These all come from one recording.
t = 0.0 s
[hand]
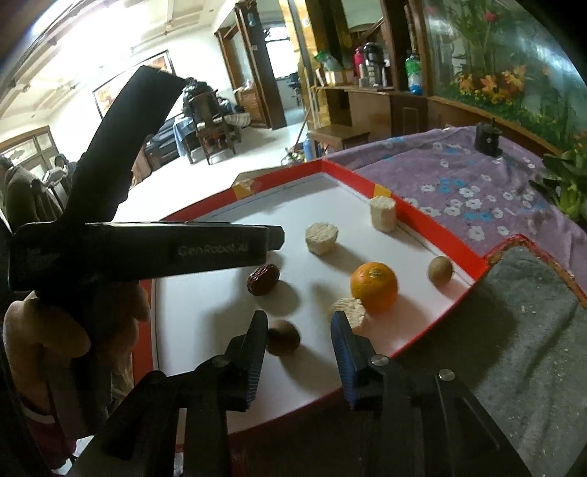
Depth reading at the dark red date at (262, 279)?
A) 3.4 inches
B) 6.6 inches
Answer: B
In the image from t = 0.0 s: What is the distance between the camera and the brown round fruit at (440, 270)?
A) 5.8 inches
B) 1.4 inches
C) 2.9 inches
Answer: A
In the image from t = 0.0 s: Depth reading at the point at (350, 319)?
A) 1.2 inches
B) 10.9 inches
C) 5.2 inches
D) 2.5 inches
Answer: C
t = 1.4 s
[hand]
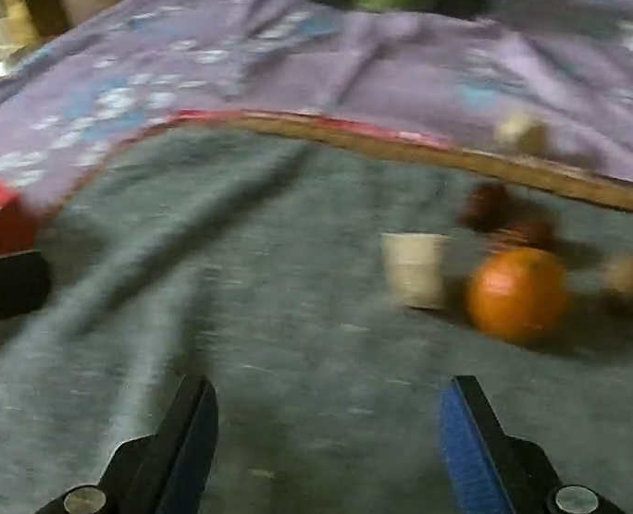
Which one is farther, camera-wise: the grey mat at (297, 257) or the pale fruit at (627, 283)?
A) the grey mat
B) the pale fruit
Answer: A
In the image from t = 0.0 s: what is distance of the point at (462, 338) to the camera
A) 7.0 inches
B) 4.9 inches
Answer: B
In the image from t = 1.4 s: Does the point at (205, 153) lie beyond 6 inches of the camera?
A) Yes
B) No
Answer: A
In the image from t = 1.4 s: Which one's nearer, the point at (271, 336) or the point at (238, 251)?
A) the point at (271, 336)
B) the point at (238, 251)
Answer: A
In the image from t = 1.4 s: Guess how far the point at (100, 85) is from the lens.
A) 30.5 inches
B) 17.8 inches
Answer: B
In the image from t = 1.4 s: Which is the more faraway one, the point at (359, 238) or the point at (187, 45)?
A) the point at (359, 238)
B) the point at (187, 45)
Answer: B
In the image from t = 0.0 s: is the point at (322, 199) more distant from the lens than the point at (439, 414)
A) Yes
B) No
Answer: A
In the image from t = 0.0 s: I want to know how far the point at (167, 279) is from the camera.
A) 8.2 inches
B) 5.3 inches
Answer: A
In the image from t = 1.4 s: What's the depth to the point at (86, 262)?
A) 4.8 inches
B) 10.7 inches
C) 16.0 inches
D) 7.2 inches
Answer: B
